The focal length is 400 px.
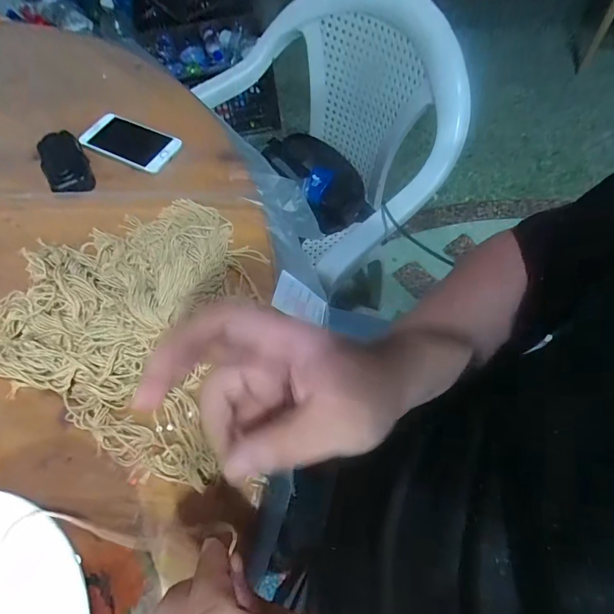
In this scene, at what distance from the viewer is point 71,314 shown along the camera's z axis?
15.16 inches

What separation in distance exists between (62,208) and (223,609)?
0.467m

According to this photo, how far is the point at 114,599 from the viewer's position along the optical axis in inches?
8.81

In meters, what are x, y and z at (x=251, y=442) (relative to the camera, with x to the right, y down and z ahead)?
(-0.029, 0.071, 0.208)

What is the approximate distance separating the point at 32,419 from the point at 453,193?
1425 mm

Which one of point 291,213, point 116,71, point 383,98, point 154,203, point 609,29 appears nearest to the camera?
point 154,203

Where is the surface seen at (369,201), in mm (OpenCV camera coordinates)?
(143, -242, 906)

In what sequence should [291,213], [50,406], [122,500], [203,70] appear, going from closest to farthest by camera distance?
1. [122,500]
2. [50,406]
3. [291,213]
4. [203,70]

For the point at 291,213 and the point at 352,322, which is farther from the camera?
the point at 352,322

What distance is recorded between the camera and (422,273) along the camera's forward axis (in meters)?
1.305

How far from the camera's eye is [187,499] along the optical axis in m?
0.329

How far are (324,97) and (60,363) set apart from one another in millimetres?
738

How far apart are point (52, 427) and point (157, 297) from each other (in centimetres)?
14.7

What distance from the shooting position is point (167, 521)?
322 mm

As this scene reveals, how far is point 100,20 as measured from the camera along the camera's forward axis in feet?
5.003

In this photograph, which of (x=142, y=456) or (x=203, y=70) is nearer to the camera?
(x=142, y=456)

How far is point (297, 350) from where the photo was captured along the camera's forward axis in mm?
222

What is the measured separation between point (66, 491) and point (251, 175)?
14.96 inches

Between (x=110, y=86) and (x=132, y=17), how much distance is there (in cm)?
119.1

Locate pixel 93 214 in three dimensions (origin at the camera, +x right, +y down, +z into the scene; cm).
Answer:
(-25.2, -10.9, 46.6)

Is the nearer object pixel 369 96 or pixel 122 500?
pixel 122 500

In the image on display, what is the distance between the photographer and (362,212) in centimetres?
89.6

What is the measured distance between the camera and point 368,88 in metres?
0.768
